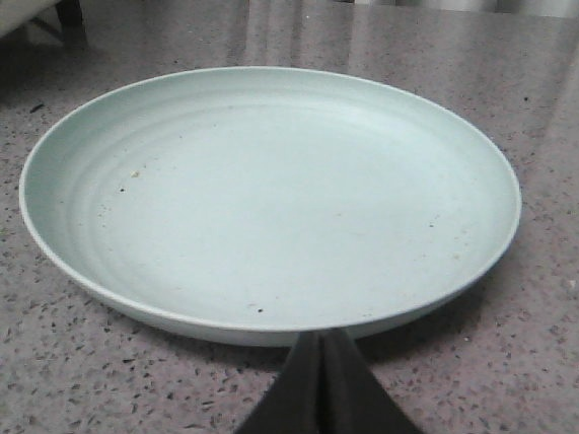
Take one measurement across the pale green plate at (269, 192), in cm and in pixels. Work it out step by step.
True size ~ 18.5 cm
Edges: (19, 206), (521, 206)
Size in pixels = 521 - 19 = 502 px
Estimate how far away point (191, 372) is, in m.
0.16
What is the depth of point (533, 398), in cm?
16.1
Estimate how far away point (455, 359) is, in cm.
17.1
